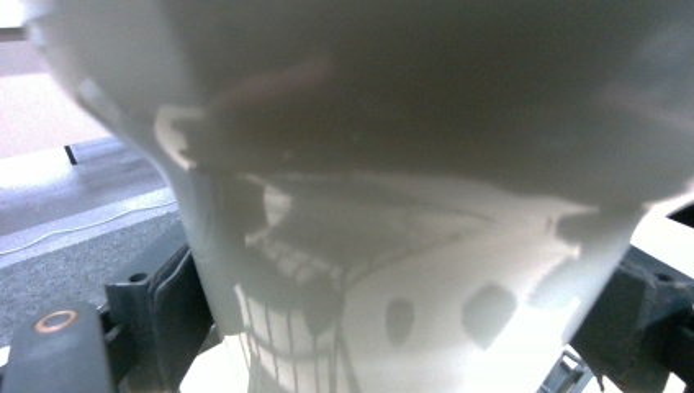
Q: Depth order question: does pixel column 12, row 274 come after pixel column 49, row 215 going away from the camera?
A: no
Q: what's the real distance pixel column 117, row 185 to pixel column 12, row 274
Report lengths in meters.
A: 0.54m
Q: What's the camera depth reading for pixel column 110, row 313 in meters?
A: 0.06m
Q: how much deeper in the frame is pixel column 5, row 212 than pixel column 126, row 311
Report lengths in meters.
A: 1.35m
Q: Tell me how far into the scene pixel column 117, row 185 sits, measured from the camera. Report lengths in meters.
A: 1.60m
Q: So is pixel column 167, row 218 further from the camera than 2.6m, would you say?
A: no
